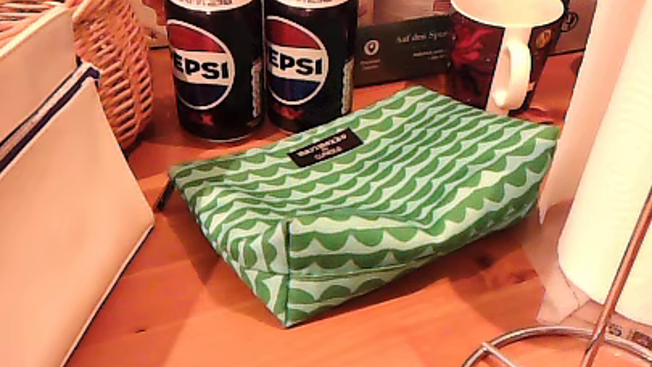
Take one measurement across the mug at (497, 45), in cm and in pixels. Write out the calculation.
Real span ~ 6.9 cm
Edges: (451, 44), (550, 48)
Span in the image = sqrt((550 - 451)**2 + (48 - 44)**2) = 99 px
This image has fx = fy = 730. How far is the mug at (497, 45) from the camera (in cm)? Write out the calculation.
Distance = focal length * real span / span in the image = 730 * 6.9 / 99 = 50.9 cm
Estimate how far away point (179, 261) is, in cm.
41.9
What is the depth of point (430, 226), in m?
0.396
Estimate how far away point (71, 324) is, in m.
0.361
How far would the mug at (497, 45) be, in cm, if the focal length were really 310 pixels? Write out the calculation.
Distance = focal length * real span / span in the image = 310 * 6.9 / 99 = 21.6 cm
